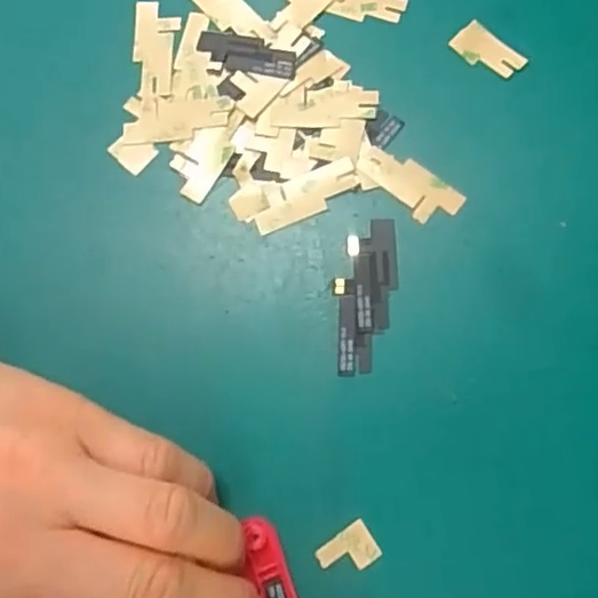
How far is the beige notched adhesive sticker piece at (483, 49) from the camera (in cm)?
27.3
